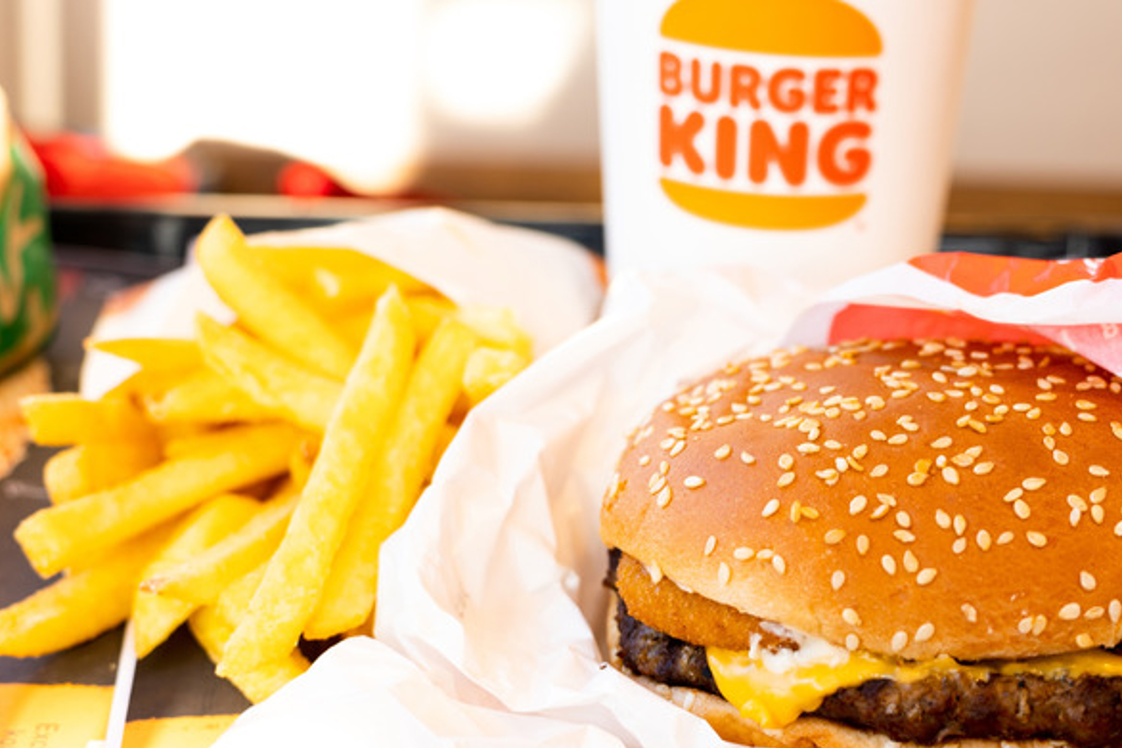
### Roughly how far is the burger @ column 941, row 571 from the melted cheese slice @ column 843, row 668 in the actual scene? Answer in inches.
0.9 in

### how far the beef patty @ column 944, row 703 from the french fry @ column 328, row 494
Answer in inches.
4.6 in

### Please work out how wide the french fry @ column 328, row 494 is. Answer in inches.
0.4 in

